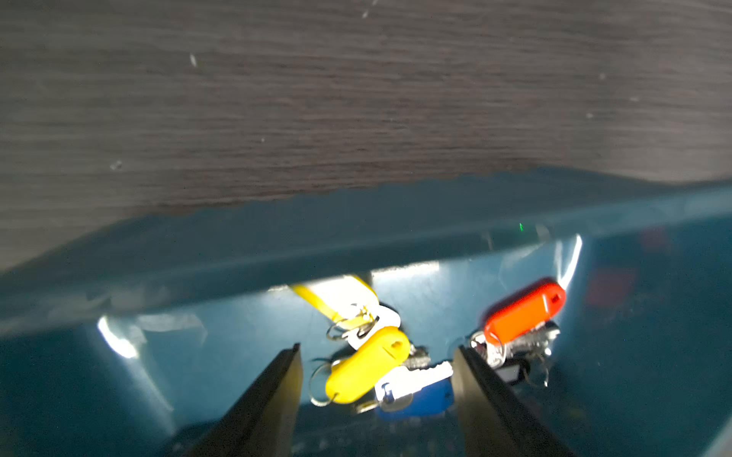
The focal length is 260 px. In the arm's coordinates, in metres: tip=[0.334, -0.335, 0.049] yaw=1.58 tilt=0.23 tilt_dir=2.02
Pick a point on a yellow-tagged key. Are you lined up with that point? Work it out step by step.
Yellow-tagged key: pixel (354, 376)
Where the gripper would land: (359, 315)
Error right in the image ≈ -0.004 m
Error up in the image ≈ -0.029 m
Image right, in the arm's axes = (cos(yaw), sin(yaw)) = (cos(1.58), sin(1.58)) = (-0.009, 1.000)
Image up, in the arm's axes = (-sin(yaw), cos(yaw)) = (-1.000, -0.009)
Move = error right · image right + error up · image up = -0.004 · (-0.009, 1.000) + (-0.029) · (-1.000, -0.009) = (0.029, -0.004) m
Goal = tip + move = (0.334, -0.335) + (0.029, -0.004) = (0.363, -0.339) m
Length of the move = √(0.029² + (-0.004)²) = 0.029 m
Lined up (within 0.02 m)? 0.029 ≥ 0.02, so no
